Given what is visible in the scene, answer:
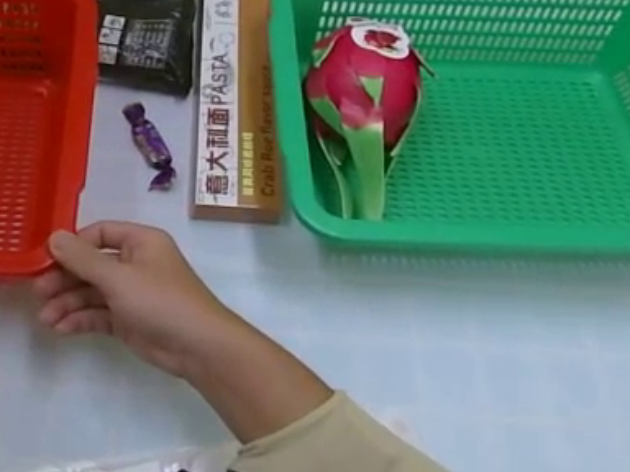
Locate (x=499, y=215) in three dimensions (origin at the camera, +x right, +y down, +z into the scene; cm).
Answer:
(14.0, -2.1, 64.4)

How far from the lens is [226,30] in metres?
0.64

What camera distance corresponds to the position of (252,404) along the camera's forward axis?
0.42 metres

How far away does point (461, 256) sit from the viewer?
2.045ft

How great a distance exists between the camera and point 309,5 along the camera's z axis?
2.018 feet

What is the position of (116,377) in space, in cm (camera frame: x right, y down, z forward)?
(-13.6, 10.8, 53.3)

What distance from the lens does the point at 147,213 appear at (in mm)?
581

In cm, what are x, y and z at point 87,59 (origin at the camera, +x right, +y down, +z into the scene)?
(-16.0, -13.8, 51.3)

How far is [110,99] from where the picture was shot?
62.8cm

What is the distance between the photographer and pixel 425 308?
1.974ft

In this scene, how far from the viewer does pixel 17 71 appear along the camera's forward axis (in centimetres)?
60.4

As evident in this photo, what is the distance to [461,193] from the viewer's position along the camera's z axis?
650 millimetres
